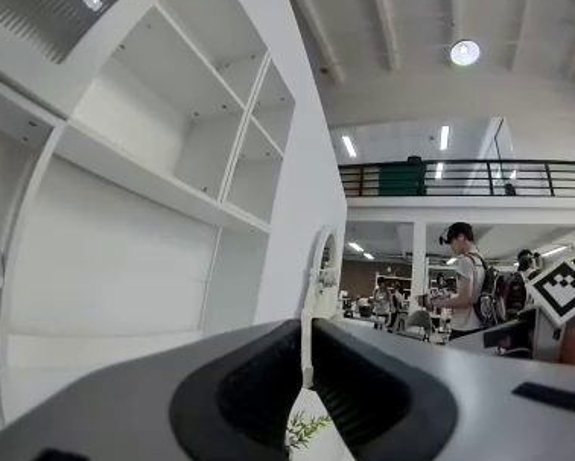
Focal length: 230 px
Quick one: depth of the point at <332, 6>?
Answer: Its depth is about 3314 mm.
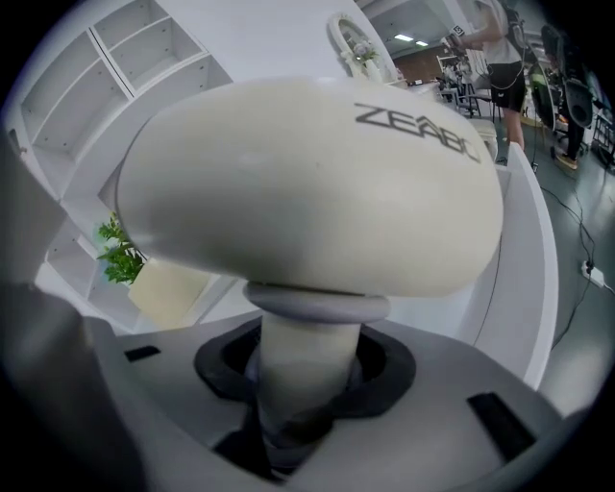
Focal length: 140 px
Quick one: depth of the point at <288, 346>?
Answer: Its depth is about 60 mm.
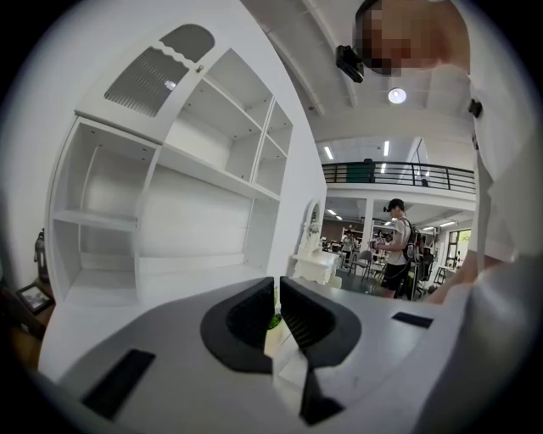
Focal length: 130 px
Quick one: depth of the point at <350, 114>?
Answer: Its depth is about 3747 mm.
